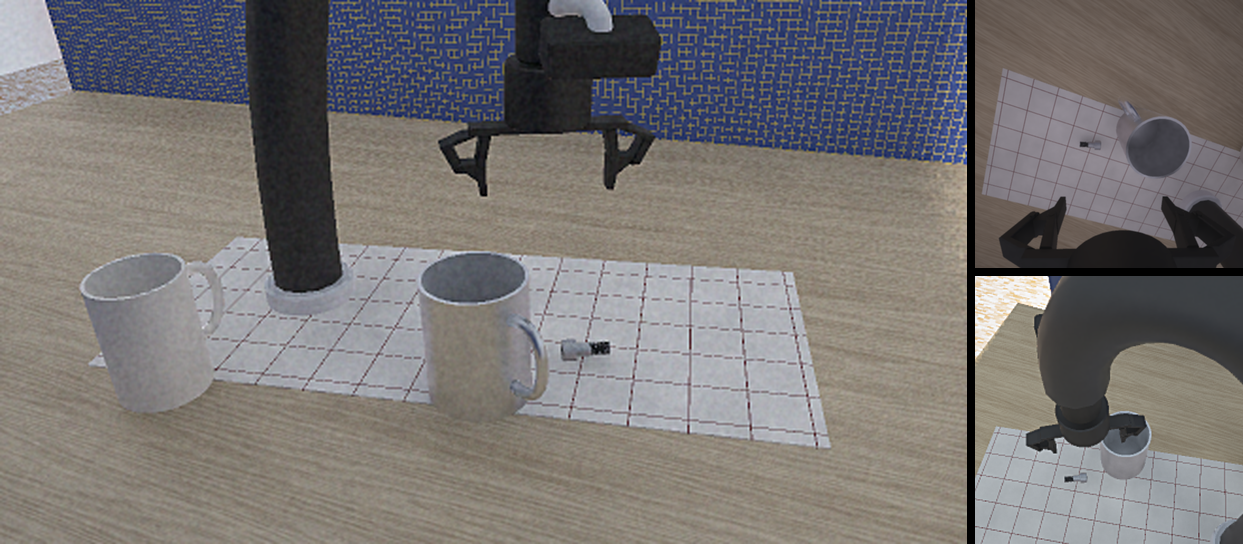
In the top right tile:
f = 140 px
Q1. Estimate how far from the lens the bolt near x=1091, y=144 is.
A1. Estimated at 274 millimetres.

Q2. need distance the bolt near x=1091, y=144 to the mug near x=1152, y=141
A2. I'd say 124 millimetres.

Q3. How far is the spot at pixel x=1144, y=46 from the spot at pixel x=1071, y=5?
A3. Looks like 138 millimetres.

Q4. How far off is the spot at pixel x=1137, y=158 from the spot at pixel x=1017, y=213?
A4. Close to 306 millimetres.

